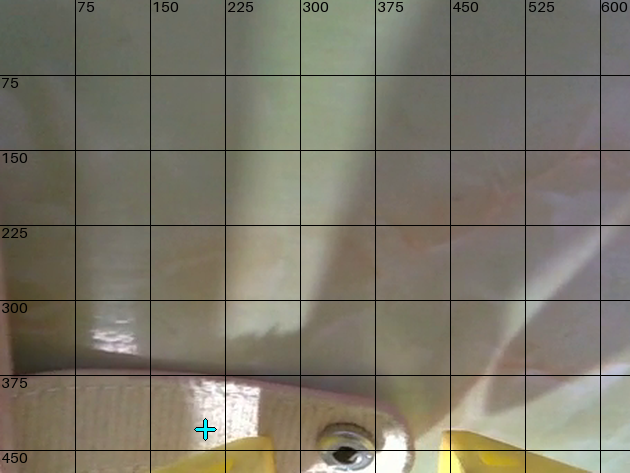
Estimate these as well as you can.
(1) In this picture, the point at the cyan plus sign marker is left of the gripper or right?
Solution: left
